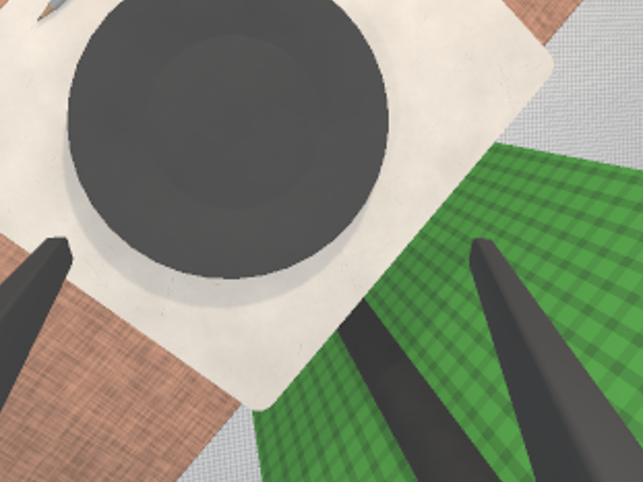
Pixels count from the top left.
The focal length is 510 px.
Tell me the distance from the viewpoint to the plate at column 228, row 121. Answer in a sentence.

It's 16.6 inches away.

distance from camera to point column 598, row 207? Tell me briefly.

Somewhere near 30.8 inches.

Measure point column 170, row 19 to the plate at column 228, row 121, straight line. Answer in a sentence.

I get 3.7 inches.

Point column 193, row 133 — depth? Answer in a sentence.

The camera is 16.4 inches from point column 193, row 133.

From the camera's viewpoint, is point column 218, row 104 closer in than point column 220, row 360? Answer yes or no.

Yes.

